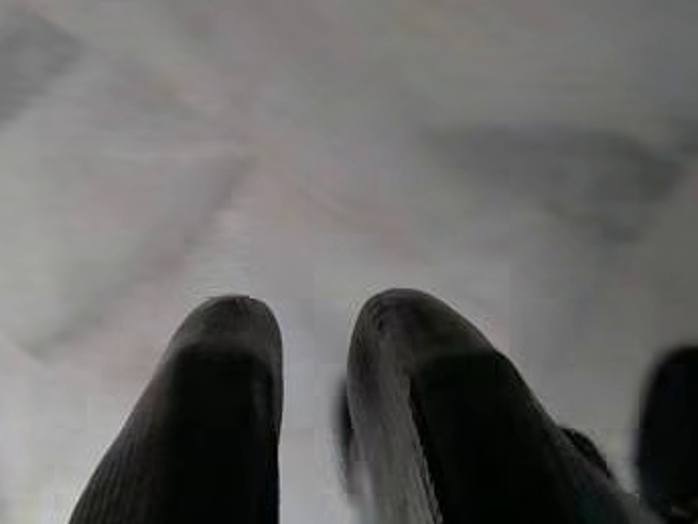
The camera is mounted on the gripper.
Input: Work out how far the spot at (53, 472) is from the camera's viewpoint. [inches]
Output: Maybe 26 in.
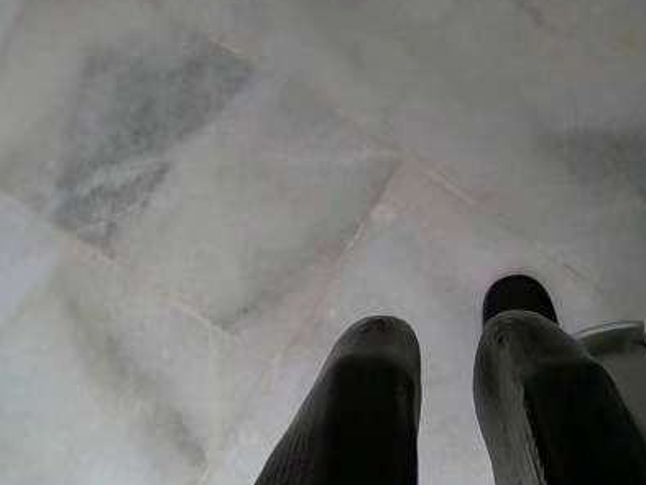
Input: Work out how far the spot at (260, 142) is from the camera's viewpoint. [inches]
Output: Maybe 28 in.
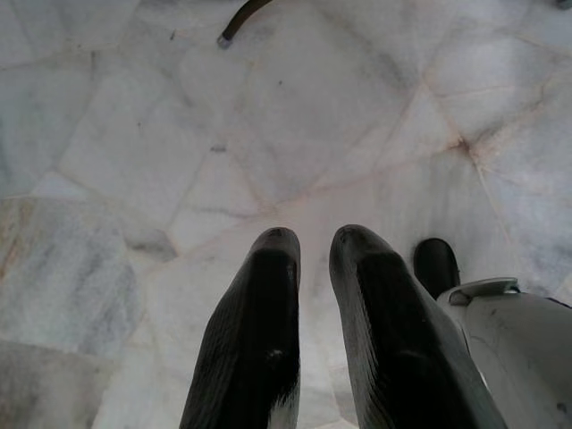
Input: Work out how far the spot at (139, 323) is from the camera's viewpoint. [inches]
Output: Maybe 30 in.
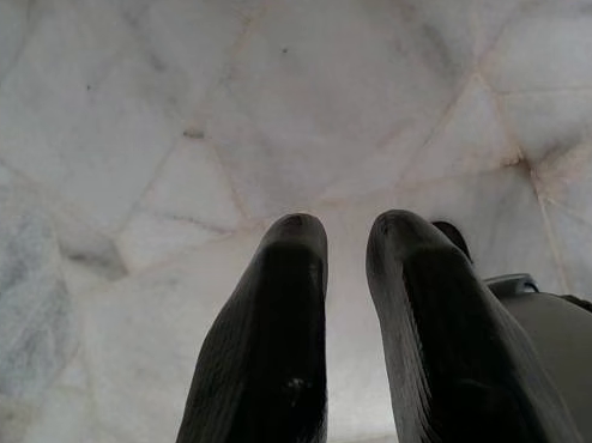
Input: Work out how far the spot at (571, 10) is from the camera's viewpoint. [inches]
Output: Maybe 25 in.
